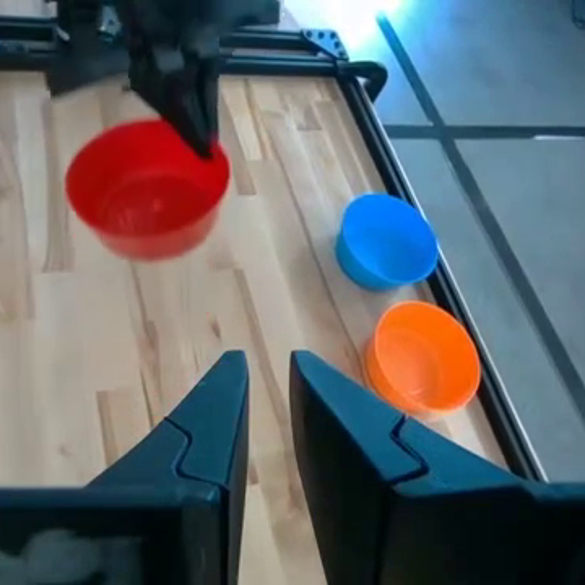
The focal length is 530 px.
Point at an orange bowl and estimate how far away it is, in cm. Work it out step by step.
Position in the image: (421, 351)
Edge pixels: (373, 340), (478, 382)
Size in pixels = √((478 − 373)² + (382 − 340)²) = 113 px
True size ≈ 11.4 cm
Distance = focal length × true size / size in pixels = 530 × 11.4 / 113 = 53.5 cm
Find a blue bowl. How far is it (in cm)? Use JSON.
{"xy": [385, 241], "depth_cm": 64.2}
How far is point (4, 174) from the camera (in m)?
0.569
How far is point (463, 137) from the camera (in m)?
2.252
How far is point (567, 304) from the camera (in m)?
1.941
